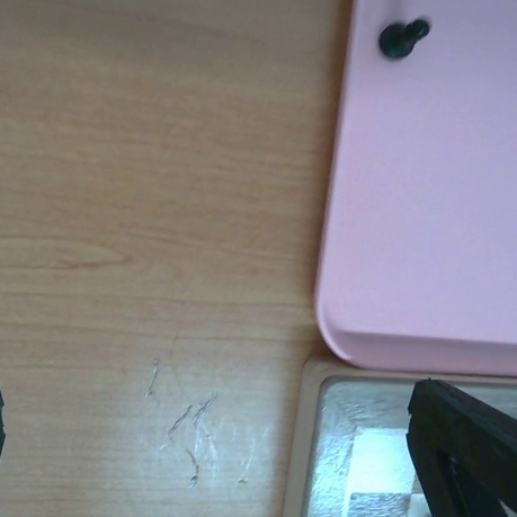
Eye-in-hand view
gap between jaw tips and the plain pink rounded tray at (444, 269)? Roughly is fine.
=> 7 in
